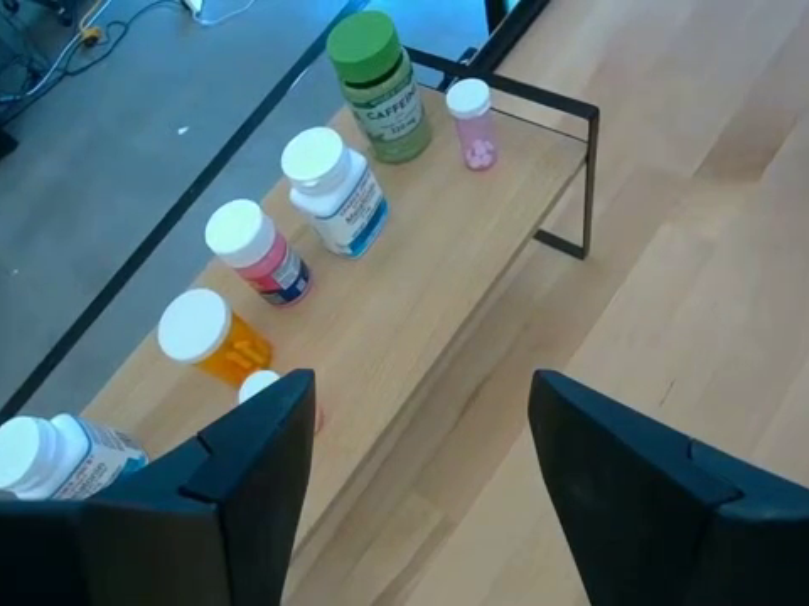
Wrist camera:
**Trimming the picture from its left side, which would disappear sooner: the small pink bottle at (471, 93) or the translucent white bottle at (336, 194)?
1: the small pink bottle
2: the translucent white bottle**
2

**Cropping away the upper part of the picture bit by bit, which of the small pink bottle at (471, 93) or the white cap at (196, 318) is the last to remain?
1: the small pink bottle
2: the white cap**
2

**Is it accurate to tell a viewer of this photo that the small pink bottle at (471, 93) sits on the left side of the translucent white bottle at (336, 194)?
1: no
2: yes**
1

**Which of the small pink bottle at (471, 93) or the white cap at (196, 318) would a wiper moving upward from the image's bottom border reach sooner?
1: the white cap
2: the small pink bottle**
1

